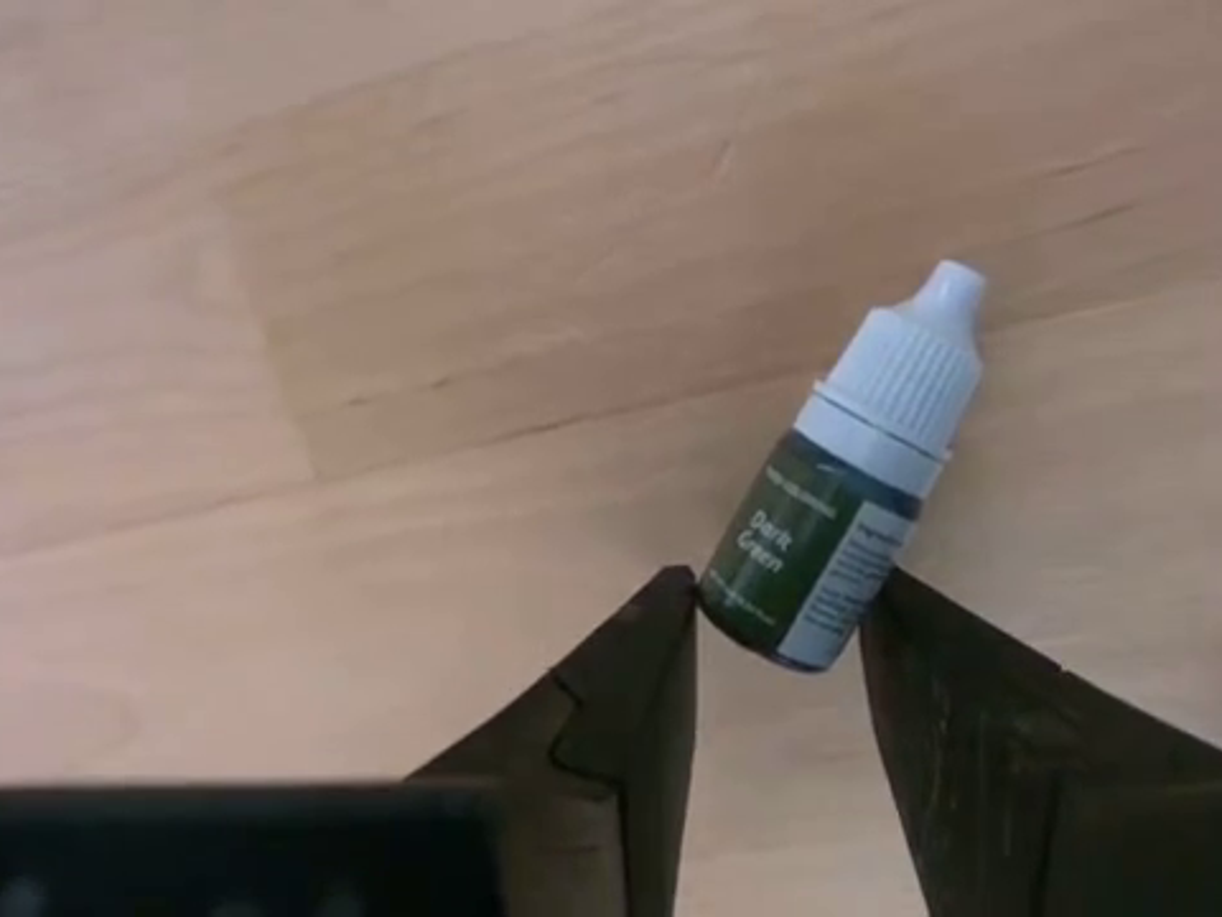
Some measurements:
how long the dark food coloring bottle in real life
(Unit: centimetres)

about 5.1 cm

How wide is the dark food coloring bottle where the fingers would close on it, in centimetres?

about 1.7 cm

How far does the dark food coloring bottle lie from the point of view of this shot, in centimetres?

about 9.2 cm

